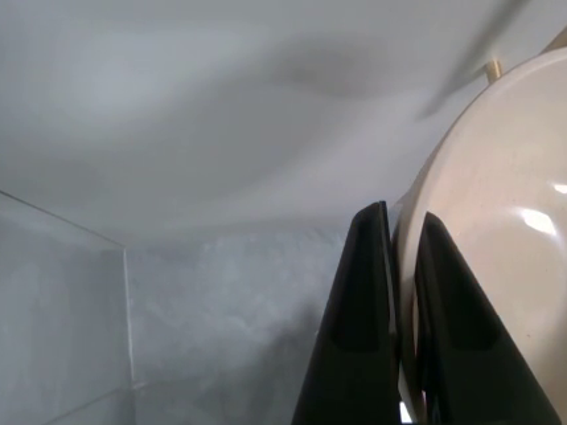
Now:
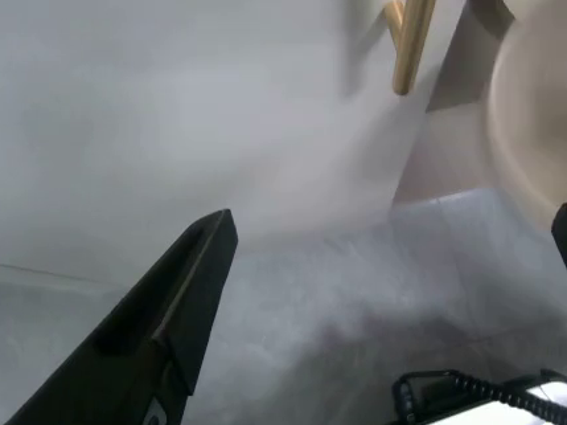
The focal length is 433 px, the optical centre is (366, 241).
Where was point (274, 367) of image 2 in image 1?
[253, 341]
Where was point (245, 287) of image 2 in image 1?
[233, 263]
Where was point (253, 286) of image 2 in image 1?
[241, 263]
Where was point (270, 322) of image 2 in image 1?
[254, 298]
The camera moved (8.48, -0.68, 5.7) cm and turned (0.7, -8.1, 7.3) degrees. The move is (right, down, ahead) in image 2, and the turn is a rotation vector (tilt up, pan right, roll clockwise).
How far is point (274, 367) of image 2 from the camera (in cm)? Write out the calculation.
Match in image 1: (253, 341)
Lens distortion: small
Without the rotation = (253, 341) rotated by (-0.7, 8.1, -7.3) degrees = (330, 354)
Shift in x = 330 − 274 = 56 px
Pixels from centre = 330 − 366 = -36 px
Depth = (focal length × move right − pixels from centre × move ahead) / shift = (433 × 8.48 − (-36) × 5.7) / 56 = (3671.84 − (-205.2)) / 56 = 3877.04 / 56 = 69.2 cm
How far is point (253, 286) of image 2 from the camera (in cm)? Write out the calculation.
Match in image 1: (241, 263)
Lens distortion: small
Without the rotation = (241, 263) rotated by (-0.7, 8.1, -7.3) degrees = (309, 279)
Shift in x = 309 − 253 = 56 px
Pixels from centre = 309 − 366 = -57 px
Depth = (focal length × move right − pixels from centre × move ahead) / shift = (433 × 8.48 − (-57) × 5.7) / 56 = (3671.84 − (-324.9)) / 56 = 3996.74 / 56 = 71.4 cm
